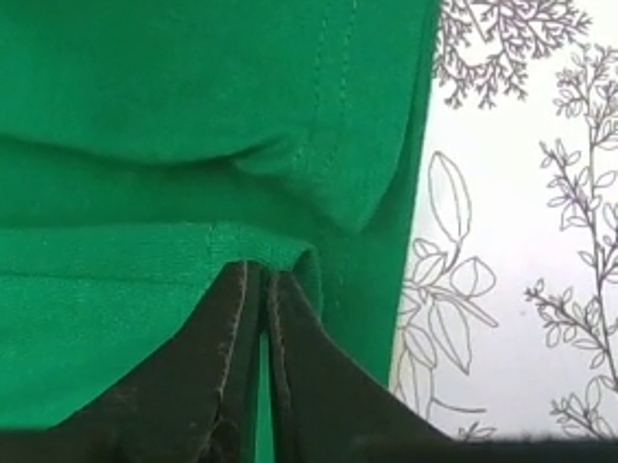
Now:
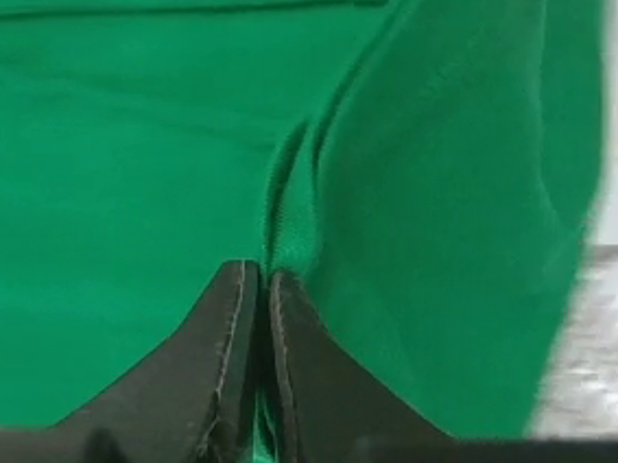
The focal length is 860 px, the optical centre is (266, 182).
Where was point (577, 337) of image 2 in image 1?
hidden
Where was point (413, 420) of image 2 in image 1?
on the gripper
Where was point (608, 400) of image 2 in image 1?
out of view
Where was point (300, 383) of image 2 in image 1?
on the gripper
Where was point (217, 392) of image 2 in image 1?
on the gripper
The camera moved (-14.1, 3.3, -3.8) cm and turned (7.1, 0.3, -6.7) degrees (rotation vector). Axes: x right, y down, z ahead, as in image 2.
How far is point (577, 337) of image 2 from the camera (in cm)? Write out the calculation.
Same point in image 1: hidden, so can't triangulate
Depth ≈ 23.7 cm
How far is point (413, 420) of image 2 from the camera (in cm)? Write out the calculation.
Same point in image 1: it moves with the camera, so can't triangulate
Depth ≈ 8.4 cm
